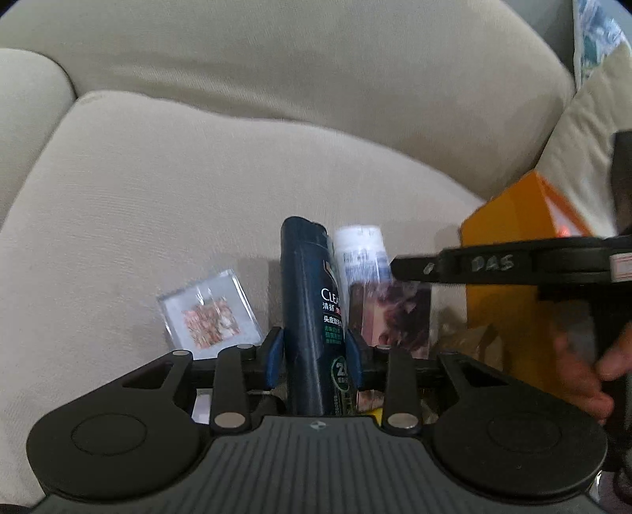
### Where along the depth axis is pixel column 399, row 407, counting from the camera (centimeters)?
6.7 cm.

### How far into the scene is pixel column 478, row 144, counting from the camera (centimeters)?
34.1 cm.

### How far away does pixel column 120, row 487 sit from the point where this was shot (centimeters)?
3.5 cm.

### Along the viewing direction, how far away is pixel column 302, row 379 (centimeters)?
12.4 cm.

### Work out how far pixel column 334, row 164 is from the camera's viewpoint. Give it in centimeters.
27.7 cm.

### Please determine how far apart pixel column 478, row 144 and pixel column 399, row 407 are. Give it in centimeters.
39.3 cm.

### Please report the distance between the lens and pixel column 421, row 105. Give it in centimeters.
30.3 cm.

